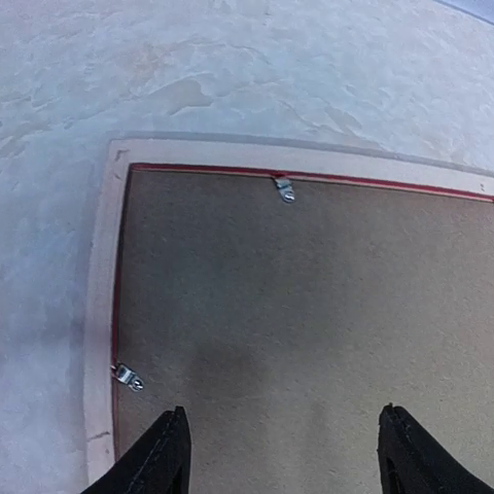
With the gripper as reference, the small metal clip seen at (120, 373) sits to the left.
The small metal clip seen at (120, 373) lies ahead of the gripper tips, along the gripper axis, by 5.9 centimetres.
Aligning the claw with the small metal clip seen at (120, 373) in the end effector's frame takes 8.1 centimetres left and 4.3 centimetres down.
